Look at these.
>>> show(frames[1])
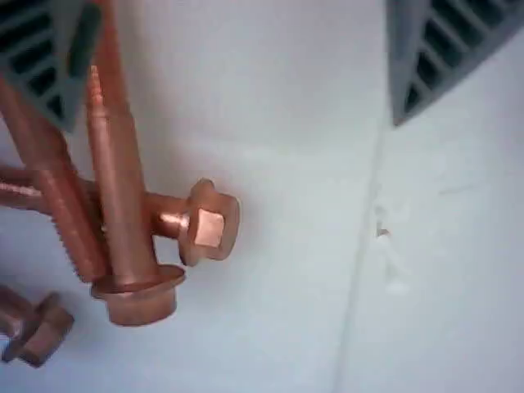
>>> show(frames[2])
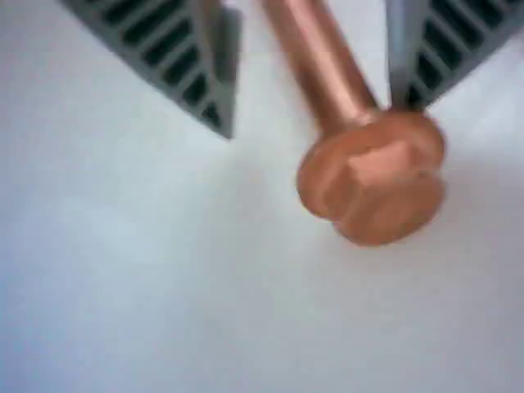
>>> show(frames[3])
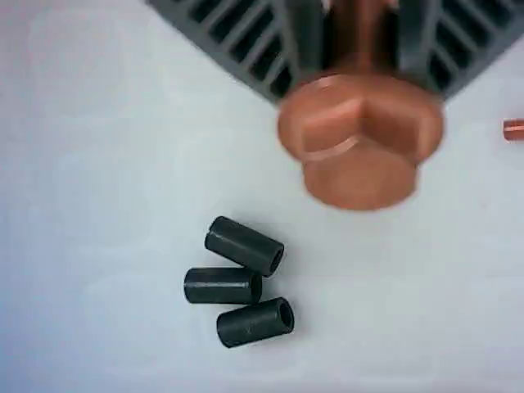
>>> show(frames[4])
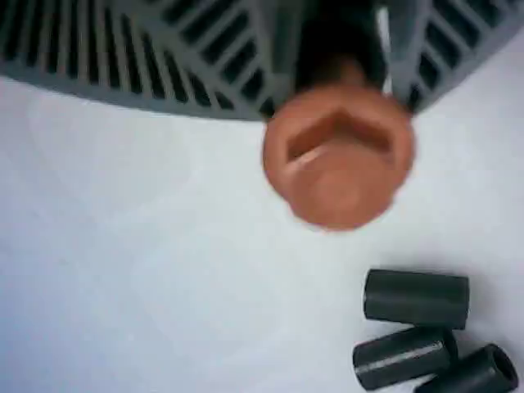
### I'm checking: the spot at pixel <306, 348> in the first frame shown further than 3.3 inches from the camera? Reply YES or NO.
YES

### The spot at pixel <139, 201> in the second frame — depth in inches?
5.5 inches.

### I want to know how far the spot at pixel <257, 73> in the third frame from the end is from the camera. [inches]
The depth is 4.9 inches.

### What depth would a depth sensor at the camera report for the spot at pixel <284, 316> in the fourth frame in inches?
The camera is 9.5 inches from the spot at pixel <284, 316> in the fourth frame.

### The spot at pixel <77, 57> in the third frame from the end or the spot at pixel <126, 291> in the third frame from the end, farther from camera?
The spot at pixel <126, 291> in the third frame from the end sits farther back.

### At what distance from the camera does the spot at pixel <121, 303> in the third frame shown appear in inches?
It's roughly 12.3 inches from the lens.

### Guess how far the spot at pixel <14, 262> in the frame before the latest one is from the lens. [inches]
12.0 inches, roughly.

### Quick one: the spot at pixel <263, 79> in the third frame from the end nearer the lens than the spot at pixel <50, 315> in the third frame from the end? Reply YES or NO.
YES

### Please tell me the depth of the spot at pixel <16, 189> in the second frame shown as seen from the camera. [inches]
Around 5.3 inches.

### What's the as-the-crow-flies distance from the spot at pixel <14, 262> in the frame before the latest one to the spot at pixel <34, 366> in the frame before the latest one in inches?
Around 3.3 inches, point to point.

